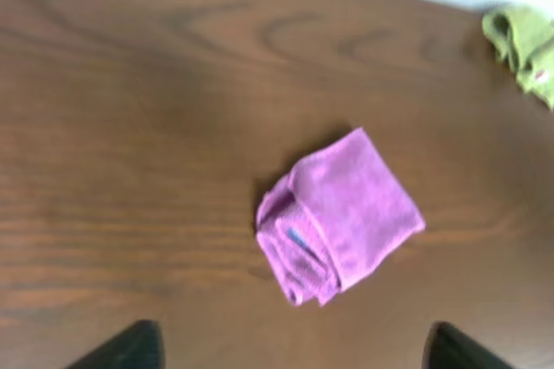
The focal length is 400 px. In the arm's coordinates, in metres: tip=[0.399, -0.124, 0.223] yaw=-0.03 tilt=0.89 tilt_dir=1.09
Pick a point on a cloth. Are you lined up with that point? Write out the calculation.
Cloth: pixel (337, 218)
Spot straight below the gripper: (137, 333)
Gap right in the picture ≈ 0.145 m
Gap up in the picture ≈ 0.095 m
Picture right, in the arm's axes = (cos(yaw), sin(yaw)) = (cos(-0.03), sin(-0.03)) = (1.000, -0.030)
Picture up, in the arm's axes = (-sin(yaw), cos(yaw)) = (0.030, 1.000)
Move = gap right × picture right + gap up × picture up = 0.145 × (1.000, -0.030) + 0.095 × (0.030, 1.000) = (0.148, 0.091) m
Goal = tip + move = (0.399, -0.124) + (0.148, 0.091) = (0.547, -0.033) m
Distance to move = √(0.148² + 0.091²) = 0.174 m
Lined up (within 0.02 m)? 0.174 ≥ 0.02, so no
